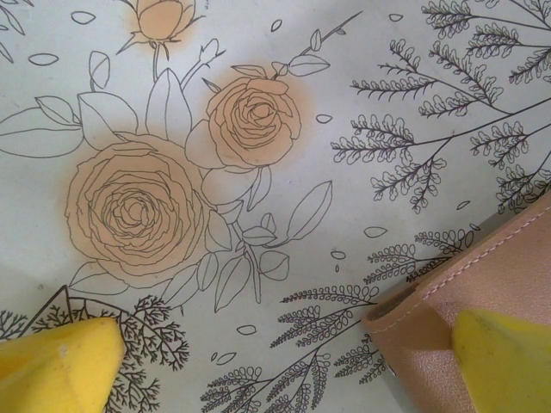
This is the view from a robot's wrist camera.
The distance between the lens and the reddish-brown stitched-leather card holder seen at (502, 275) is 95 millimetres.
To center on the reddish-brown stitched-leather card holder, the arm must translate right.
